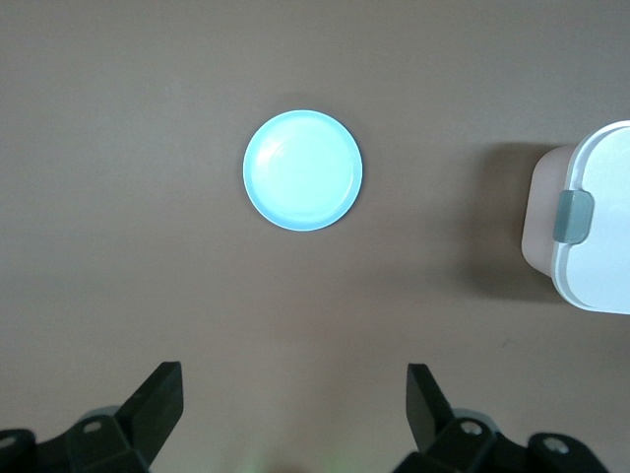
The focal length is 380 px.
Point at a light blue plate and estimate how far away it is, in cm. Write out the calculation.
Pixel: (302, 169)
Edges: (302, 109), (302, 231)
Size in pixels = 231 - 109 = 122 px
Real size ≈ 18.7 cm
Depth = focal length * real size / size in pixels = 380 * 18.7 / 122 = 58.2 cm
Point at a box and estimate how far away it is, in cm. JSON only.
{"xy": [592, 222], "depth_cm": 46.4}
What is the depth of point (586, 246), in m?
0.470
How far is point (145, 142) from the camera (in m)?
0.605
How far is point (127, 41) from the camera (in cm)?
58.0
